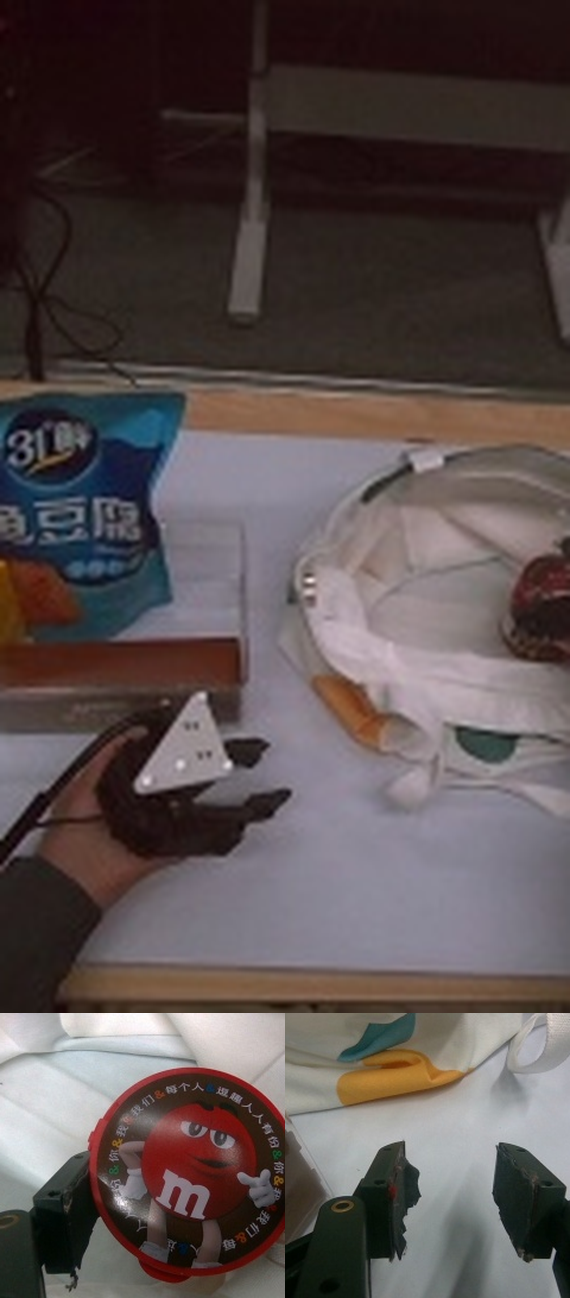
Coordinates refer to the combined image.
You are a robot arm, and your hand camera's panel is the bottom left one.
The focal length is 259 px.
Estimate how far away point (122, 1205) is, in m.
0.08
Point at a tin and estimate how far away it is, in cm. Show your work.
Position in the image: (197, 1170)
Edges: (147, 1077), (241, 1265)
Apparent size = √((241 - 147)² + (1265 - 1077)²) = 210 px
Actual size ≈ 6.6 cm
Depth = focal length × actual size / apparent size = 259 × 6.6 / 210 = 8.1 cm
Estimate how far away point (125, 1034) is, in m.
0.17
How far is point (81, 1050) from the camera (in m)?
0.18
